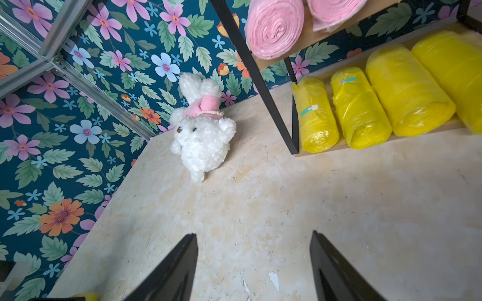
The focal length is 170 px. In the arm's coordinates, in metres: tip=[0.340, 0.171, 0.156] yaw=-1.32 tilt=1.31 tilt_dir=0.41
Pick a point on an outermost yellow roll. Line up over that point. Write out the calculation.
Outermost yellow roll: pixel (419, 107)
Spot straight below the gripper: (322, 287)
Offset right in the picture: about 0.158 m
Offset up in the picture: about 0.133 m
Picture right, in the arm's axes = (cos(yaw), sin(yaw)) = (cos(-1.32), sin(-1.32)) = (0.248, -0.969)
Picture up, in the arm's axes = (-sin(yaw), cos(yaw)) = (0.969, 0.248)
Move = offset right * picture right + offset up * picture up = 0.158 * (0.248, -0.969) + 0.133 * (0.969, 0.248) = (0.168, -0.120) m
Target = tip + move = (0.340, 0.171) + (0.168, -0.120) = (0.508, 0.051) m
Length of the move = sqrt(0.168^2 + (-0.120)^2) = 0.206 m
Lined up before the move (within 0.02 m)? 0.206 >= 0.02, so no
